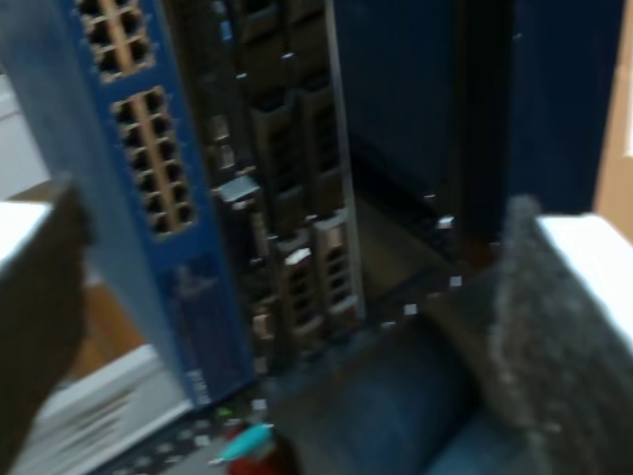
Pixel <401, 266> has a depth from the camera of 62.7 cm.
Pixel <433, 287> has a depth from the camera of 60.7 cm.
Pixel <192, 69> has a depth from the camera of 38.1 cm.
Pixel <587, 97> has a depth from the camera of 49.8 cm.
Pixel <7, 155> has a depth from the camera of 313.0 cm.
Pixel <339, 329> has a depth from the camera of 54.3 cm.
